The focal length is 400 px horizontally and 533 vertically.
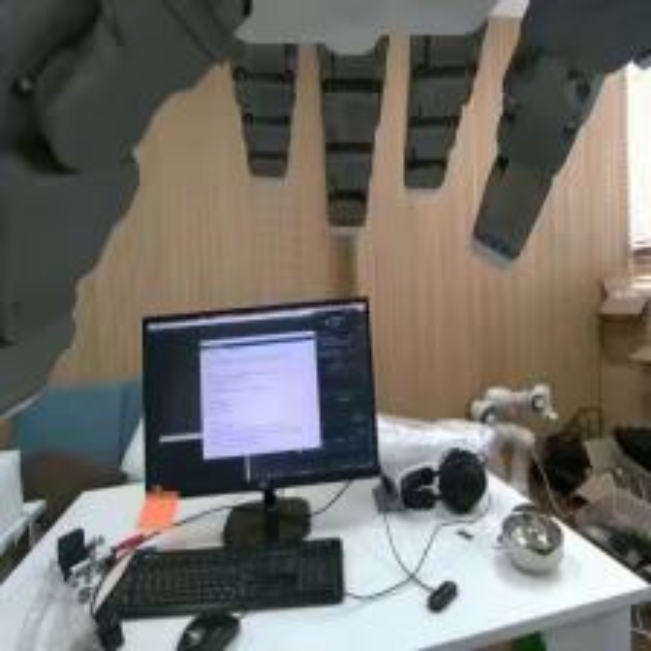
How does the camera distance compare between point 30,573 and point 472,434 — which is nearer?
point 30,573

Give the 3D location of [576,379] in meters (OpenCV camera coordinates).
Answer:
(1.935, 0.326, 3.095)

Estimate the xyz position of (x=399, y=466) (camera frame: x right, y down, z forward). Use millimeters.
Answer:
(186, 286, 1059)

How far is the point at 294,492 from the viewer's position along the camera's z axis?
3.670ft

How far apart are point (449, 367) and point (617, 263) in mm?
1647

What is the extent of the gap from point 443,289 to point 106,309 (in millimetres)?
2201

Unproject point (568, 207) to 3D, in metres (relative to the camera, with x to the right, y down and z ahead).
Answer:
(1.848, -0.679, 3.062)

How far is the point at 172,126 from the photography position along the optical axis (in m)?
2.55

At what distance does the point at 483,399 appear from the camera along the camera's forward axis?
2.64 meters

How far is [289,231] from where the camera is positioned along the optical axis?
2716mm

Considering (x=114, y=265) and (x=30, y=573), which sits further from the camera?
(x=114, y=265)

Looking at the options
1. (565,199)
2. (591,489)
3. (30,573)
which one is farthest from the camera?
(565,199)

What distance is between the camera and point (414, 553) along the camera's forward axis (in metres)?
0.83

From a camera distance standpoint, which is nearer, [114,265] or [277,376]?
[277,376]

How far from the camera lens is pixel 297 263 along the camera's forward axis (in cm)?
273.3

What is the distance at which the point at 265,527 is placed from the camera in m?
0.92

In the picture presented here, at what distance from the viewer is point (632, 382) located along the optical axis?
2.90 m

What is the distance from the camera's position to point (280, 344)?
3.159 feet

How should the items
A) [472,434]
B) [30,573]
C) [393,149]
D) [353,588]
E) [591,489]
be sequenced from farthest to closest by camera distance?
1. [393,149]
2. [591,489]
3. [472,434]
4. [30,573]
5. [353,588]

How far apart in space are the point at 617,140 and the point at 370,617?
11.931 feet

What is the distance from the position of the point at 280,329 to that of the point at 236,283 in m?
1.77

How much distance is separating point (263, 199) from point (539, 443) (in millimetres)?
2436

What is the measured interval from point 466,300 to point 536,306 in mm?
650
